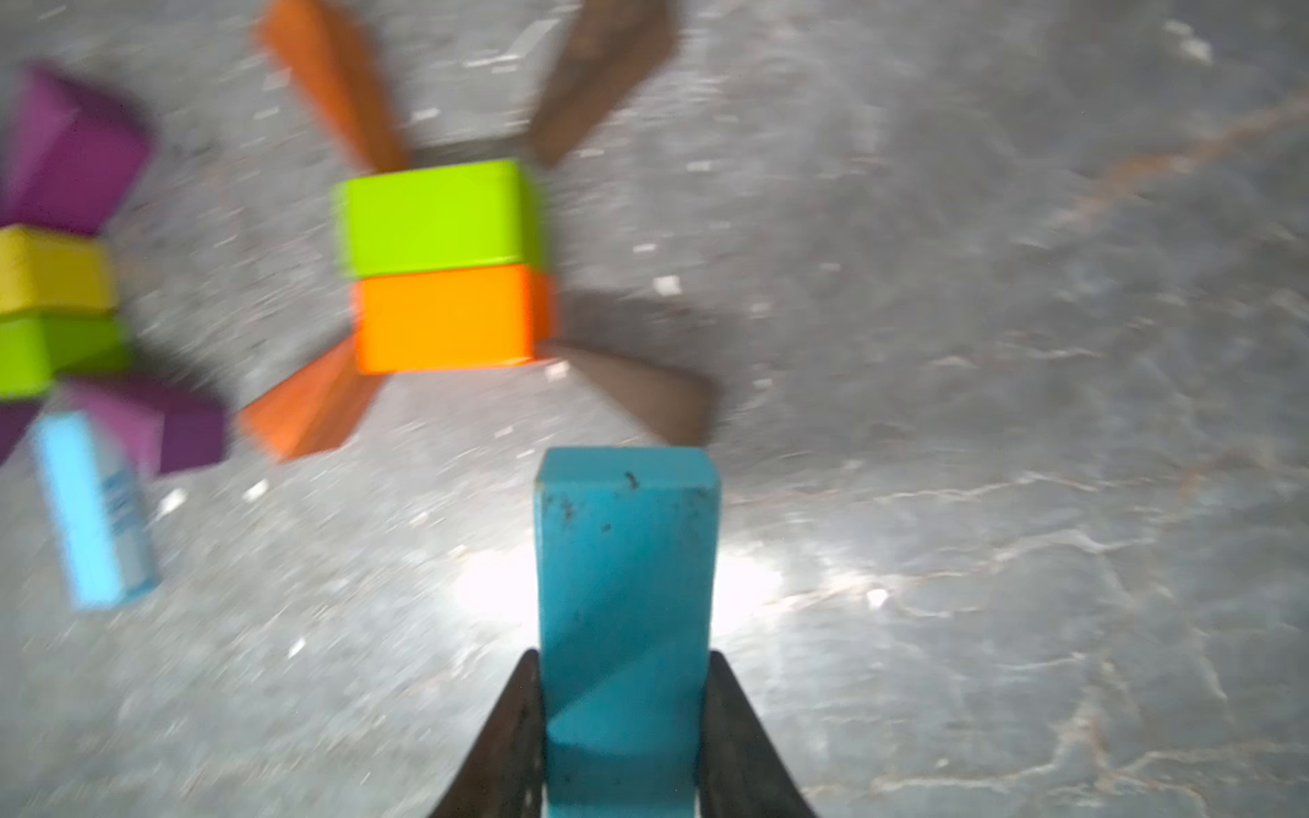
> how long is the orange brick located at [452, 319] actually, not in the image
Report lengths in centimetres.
About 6.8 cm
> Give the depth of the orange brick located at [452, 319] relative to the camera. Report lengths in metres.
About 0.153 m
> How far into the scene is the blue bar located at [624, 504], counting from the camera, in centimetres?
About 7.2 cm
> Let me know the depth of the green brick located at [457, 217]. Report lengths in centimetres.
About 14.9 cm
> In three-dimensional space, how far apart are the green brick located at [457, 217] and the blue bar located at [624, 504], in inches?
About 4.7 in
